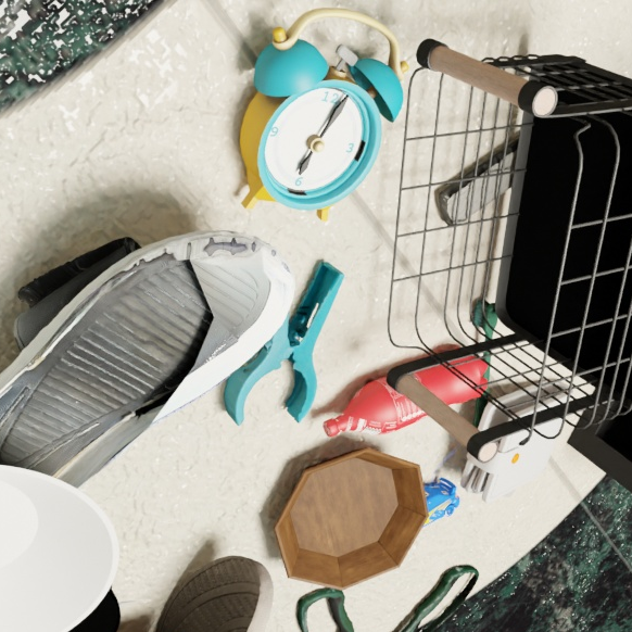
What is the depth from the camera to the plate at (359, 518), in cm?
79.2
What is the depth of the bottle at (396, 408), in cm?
76.6
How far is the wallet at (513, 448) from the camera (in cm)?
87.3
